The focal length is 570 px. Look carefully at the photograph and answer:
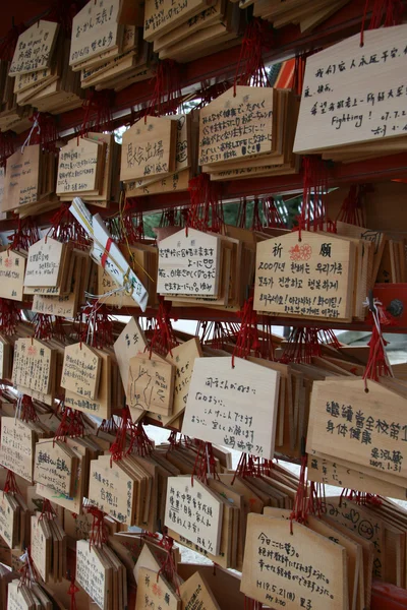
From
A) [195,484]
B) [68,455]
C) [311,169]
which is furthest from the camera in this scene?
[68,455]

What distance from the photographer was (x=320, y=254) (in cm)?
93

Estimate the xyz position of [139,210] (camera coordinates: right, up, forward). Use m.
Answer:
(-0.16, 0.24, 1.44)

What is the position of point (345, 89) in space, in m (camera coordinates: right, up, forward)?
(0.22, 0.33, 0.88)

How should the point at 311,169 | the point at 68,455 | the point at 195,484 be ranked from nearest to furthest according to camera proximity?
the point at 311,169 → the point at 195,484 → the point at 68,455

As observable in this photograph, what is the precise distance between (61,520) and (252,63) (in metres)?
1.52

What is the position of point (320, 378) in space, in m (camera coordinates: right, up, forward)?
(0.21, -0.13, 1.05)

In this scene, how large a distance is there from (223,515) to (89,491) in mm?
503

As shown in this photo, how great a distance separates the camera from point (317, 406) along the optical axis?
3.06 feet

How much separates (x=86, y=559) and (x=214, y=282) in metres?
0.96

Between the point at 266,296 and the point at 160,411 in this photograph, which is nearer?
the point at 266,296

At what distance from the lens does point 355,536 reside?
1.02 metres

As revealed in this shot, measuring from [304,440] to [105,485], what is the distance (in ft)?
2.02

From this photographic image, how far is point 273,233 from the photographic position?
4.09 feet

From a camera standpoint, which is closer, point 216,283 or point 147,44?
point 216,283

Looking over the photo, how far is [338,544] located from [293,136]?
718mm

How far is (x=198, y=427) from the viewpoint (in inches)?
43.9

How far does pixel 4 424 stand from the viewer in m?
1.89

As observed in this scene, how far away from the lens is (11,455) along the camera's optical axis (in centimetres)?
184

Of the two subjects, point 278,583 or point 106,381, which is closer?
point 278,583

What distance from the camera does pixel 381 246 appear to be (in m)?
0.97

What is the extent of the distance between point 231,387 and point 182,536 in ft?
1.29

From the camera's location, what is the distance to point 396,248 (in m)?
0.98
